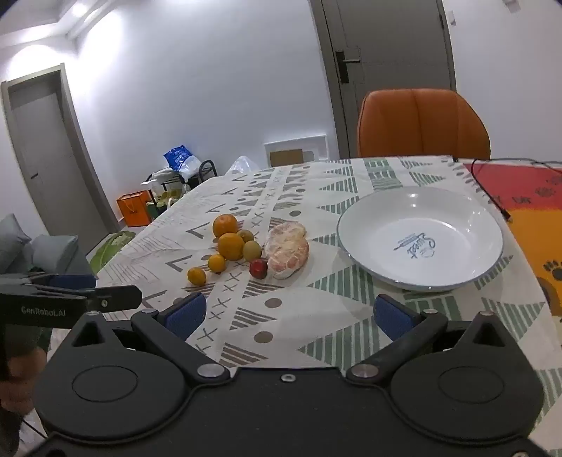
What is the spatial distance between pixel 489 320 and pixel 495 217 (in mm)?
319

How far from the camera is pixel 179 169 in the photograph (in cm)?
183.1

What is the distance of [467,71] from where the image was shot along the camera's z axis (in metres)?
1.049

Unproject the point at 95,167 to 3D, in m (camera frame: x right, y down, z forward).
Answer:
(-1.998, -0.669, 2.097)

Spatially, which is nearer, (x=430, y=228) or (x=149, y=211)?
(x=430, y=228)

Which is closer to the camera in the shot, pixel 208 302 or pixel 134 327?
pixel 134 327

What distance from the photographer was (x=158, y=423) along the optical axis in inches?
1.39

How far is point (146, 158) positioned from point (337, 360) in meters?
2.451

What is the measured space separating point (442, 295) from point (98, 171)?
2950mm

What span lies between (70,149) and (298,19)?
7.820ft

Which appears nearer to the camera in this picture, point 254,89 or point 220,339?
point 220,339

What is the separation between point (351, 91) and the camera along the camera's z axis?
149.8 centimetres

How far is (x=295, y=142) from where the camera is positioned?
175.1cm

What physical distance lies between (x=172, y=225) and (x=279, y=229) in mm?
254

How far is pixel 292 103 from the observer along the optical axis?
5.343ft

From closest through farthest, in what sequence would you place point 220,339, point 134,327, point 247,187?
1. point 134,327
2. point 220,339
3. point 247,187

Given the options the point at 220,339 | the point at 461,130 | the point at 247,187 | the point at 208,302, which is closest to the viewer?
the point at 220,339

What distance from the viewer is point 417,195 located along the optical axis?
0.343 m

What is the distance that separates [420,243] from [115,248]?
2.536 meters

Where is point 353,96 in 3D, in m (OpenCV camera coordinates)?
(0.423, -0.883, 1.516)

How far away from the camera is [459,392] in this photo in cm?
4.0

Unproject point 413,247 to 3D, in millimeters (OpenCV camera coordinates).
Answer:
(151, 19, 293)

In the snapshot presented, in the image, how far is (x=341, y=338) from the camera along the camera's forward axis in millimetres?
219
